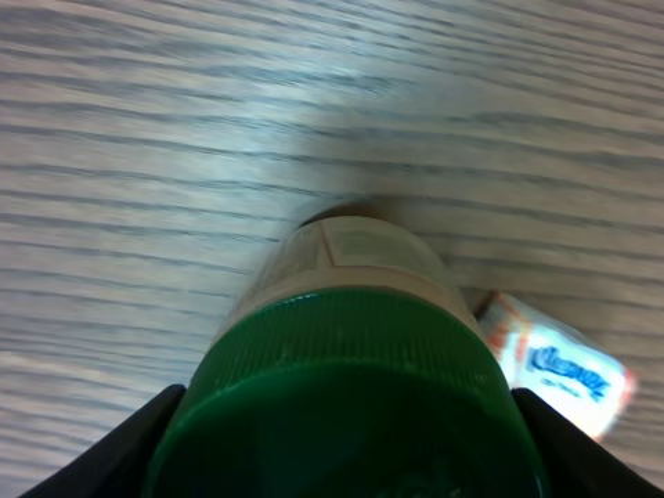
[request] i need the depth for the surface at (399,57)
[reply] The depth is 14.4 cm.
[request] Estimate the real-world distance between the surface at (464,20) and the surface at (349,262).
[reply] About 9.8 cm, straight-line.
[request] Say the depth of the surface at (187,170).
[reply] It's roughly 15.4 cm from the lens.
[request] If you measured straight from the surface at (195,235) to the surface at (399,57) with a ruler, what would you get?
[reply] It's about 9.1 cm.
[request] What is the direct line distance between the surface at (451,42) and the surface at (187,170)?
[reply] They're about 9.7 cm apart.
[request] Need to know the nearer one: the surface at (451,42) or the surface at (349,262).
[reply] It's the surface at (349,262).
